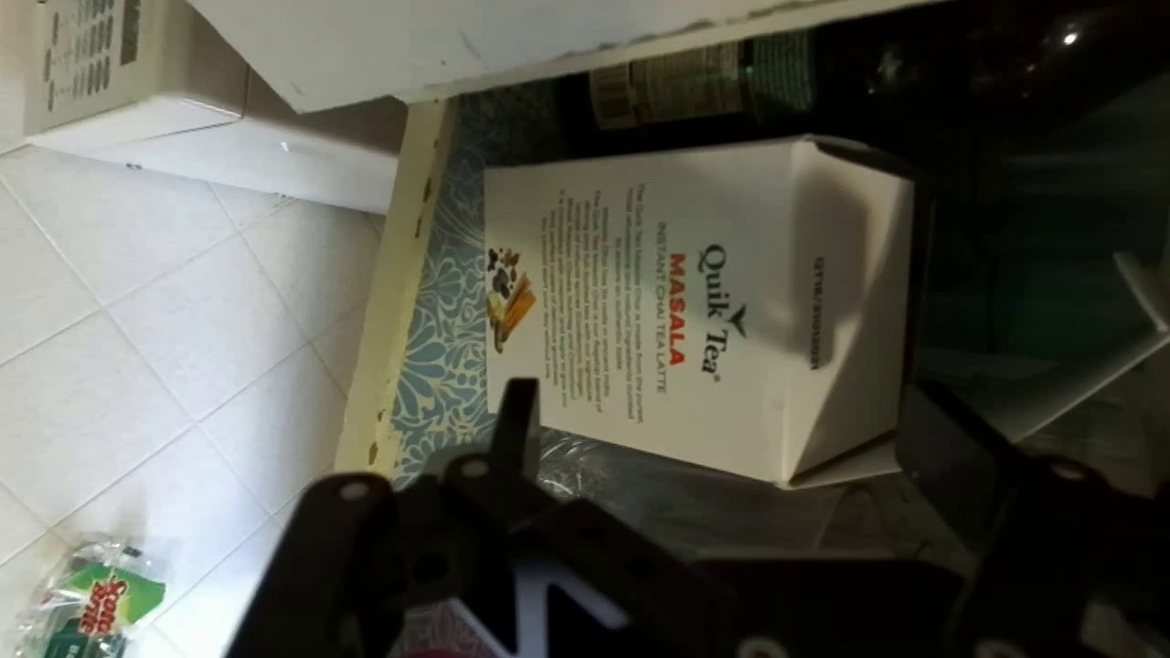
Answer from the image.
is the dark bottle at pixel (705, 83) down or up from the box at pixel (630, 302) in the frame Up.
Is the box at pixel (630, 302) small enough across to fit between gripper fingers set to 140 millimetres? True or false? True.
